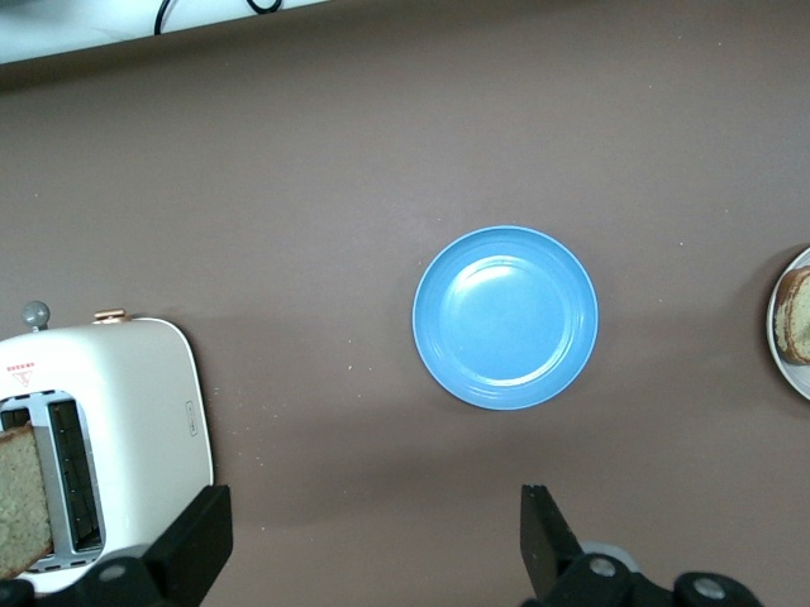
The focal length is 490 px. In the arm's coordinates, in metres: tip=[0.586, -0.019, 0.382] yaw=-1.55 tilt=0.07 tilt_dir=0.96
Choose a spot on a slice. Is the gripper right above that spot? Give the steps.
Slice: pixel (27, 543)
Spot straight below the gripper: (420, 350)
Gap right in the image ≈ -0.315 m
Gap up in the image ≈ -0.131 m
Image right, in the arm's axes = (cos(yaw), sin(yaw)) = (cos(-1.55), sin(-1.55)) = (0.021, -1.000)
Image up, in the arm's axes = (-sin(yaw), cos(yaw)) = (1.000, 0.021)
Move = gap right · image right + gap up · image up = -0.315 · (0.021, -1.000) + (-0.131) · (1.000, 0.021) = (-0.138, 0.312) m
Target = tip + move = (0.586, -0.019) + (-0.138, 0.312) = (0.448, 0.293) m
Length of the move = √((-0.138)² + 0.312²) = 0.341 m
Lined up (within 0.02 m)? 0.341 ≥ 0.02, so no
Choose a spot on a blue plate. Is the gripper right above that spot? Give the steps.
Blue plate: pixel (504, 304)
Spot straight below the gripper: (420, 350)
Gap right in the image ≈ 0.094 m
Gap up in the image ≈ 0.048 m
Image right, in the arm's axes = (cos(yaw), sin(yaw)) = (cos(-1.55), sin(-1.55)) = (0.021, -1.000)
Image up, in the arm's axes = (-sin(yaw), cos(yaw)) = (1.000, 0.021)
Move = gap right · image right + gap up · image up = 0.094 · (0.021, -1.000) + 0.048 · (1.000, 0.021) = (0.050, -0.093) m
Target = tip + move = (0.586, -0.019) + (0.050, -0.093) = (0.636, -0.112) m
Length of the move = √(0.050² + (-0.093)²) = 0.106 m
Lined up (within 0.02 m)? 0.106 ≥ 0.02, so no
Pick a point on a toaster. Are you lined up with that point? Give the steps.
Toaster: pixel (105, 388)
Spot straight below the gripper: (420, 350)
Gap right in the image ≈ -0.264 m
Gap up in the image ≈ -0.012 m
Image right, in the arm's axes = (cos(yaw), sin(yaw)) = (cos(-1.55), sin(-1.55)) = (0.021, -1.000)
Image up, in the arm's axes = (-sin(yaw), cos(yaw)) = (1.000, 0.021)
Move = gap right · image right + gap up · image up = -0.264 · (0.021, -1.000) + (-0.012) · (1.000, 0.021) = (-0.018, 0.264) m
Target = tip + move = (0.586, -0.019) + (-0.018, 0.264) = (0.568, 0.245) m
Length of the move = √((-0.018)² + 0.264²) = 0.265 m
Lined up (within 0.02 m)? 0.265 ≥ 0.02, so no
